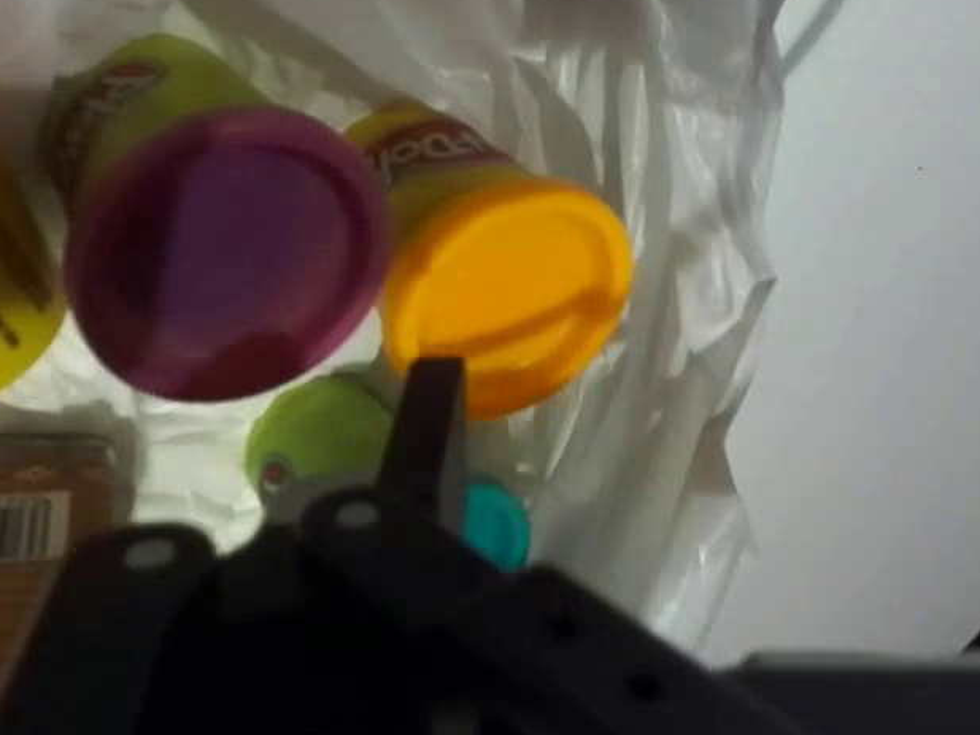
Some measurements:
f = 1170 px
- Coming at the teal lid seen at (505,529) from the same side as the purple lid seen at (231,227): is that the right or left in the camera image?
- left
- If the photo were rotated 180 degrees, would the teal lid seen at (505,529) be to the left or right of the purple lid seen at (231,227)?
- left
